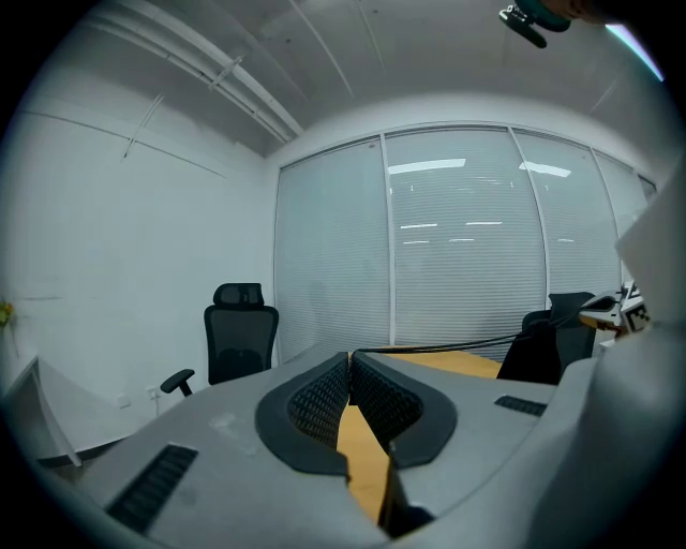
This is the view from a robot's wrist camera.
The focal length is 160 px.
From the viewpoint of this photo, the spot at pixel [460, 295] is 2.8ft away.
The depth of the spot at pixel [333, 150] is 4.0ft.
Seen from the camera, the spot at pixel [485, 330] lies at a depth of 2.5ft.
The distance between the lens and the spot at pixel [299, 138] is 4.5ft.
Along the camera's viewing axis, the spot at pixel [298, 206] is 4.4ft out.
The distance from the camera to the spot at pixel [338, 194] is 3.9ft.
